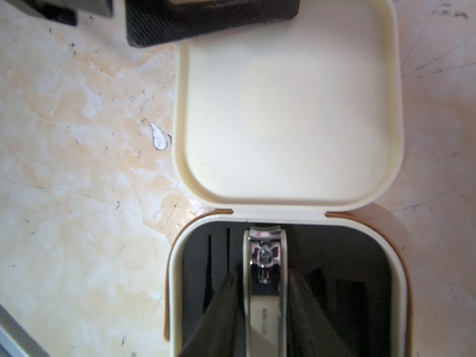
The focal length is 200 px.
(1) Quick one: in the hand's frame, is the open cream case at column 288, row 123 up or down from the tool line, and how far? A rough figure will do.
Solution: up: 6 cm
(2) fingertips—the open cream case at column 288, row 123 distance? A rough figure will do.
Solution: 8 cm
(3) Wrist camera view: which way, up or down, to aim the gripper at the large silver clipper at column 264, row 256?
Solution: up
